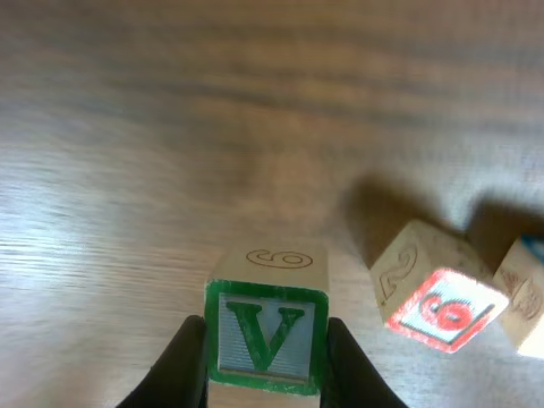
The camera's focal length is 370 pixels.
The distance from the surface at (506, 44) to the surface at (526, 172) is 4.6 centimeters.
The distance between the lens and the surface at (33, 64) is 12.3 centimeters.
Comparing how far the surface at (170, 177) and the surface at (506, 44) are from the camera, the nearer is the surface at (506, 44).
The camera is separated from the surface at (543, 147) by 12.6 centimeters.
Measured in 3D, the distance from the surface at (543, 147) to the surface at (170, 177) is 13.2 centimeters.
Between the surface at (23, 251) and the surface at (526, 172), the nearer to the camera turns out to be the surface at (526, 172).
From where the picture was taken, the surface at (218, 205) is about 14.4 centimeters away.
